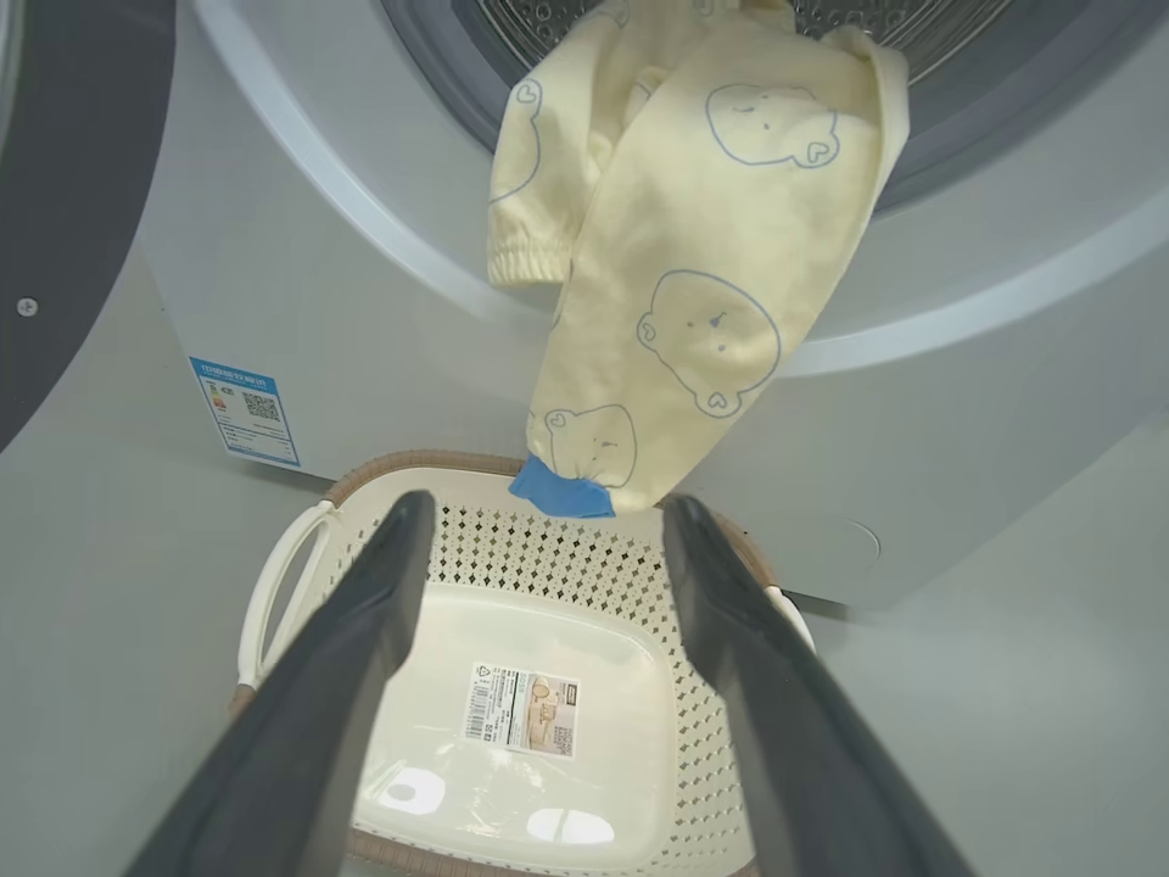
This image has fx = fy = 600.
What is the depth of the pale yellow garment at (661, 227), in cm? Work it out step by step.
Physical size: about 16.3 cm
Edges: (500, 135), (816, 316)
Size in the image = sqrt((816 - 500)^2 + (316 - 135)^2) = 364 px
Depth = focal length * physical size / size in the image = 600 * 16.3 / 364 = 26.9 cm
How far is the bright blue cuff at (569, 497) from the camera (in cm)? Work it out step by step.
Physical size: about 6.4 cm
Edges: (517, 475), (611, 516)
Size in the image = sqrt((611 - 517)^2 + (516 - 475)^2) = 103 px
Depth = focal length * physical size / size in the image = 600 * 6.4 / 103 = 37.3 cm
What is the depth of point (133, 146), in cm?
23.2
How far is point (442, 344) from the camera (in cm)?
36.3
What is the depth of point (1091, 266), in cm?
26.3
